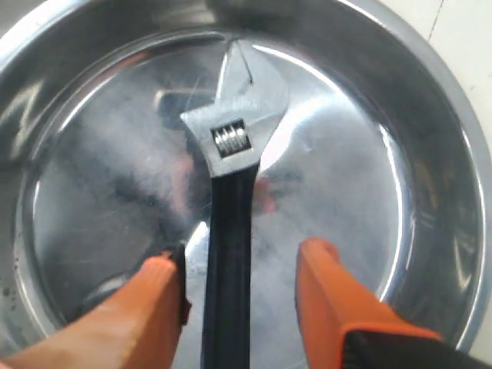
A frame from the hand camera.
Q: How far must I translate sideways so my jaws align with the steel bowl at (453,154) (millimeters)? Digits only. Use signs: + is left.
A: -89
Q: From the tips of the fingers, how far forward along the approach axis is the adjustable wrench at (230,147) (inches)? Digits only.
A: 2.6
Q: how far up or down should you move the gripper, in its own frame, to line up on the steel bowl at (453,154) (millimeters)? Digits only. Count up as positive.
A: 22
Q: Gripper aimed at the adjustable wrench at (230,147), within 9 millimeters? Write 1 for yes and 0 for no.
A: 0
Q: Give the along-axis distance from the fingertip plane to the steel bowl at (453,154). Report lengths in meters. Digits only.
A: 0.050
